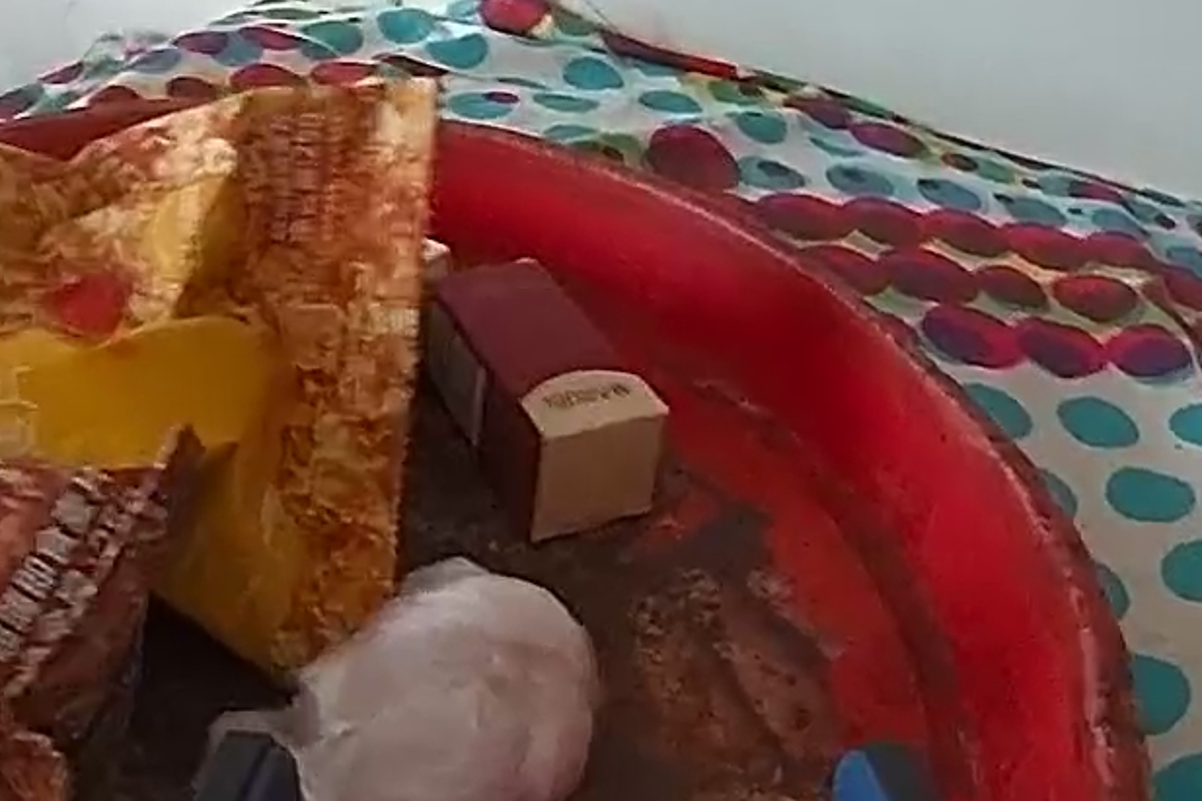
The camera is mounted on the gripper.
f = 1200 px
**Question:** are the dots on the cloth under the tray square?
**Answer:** No, the dots on the cloth are round.

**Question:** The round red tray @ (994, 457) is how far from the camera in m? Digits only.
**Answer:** 0.228

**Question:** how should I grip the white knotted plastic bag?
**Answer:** Gently, without tearing the thin plastic

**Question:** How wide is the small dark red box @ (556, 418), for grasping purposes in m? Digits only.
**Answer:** 0.036

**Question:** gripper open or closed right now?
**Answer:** Open

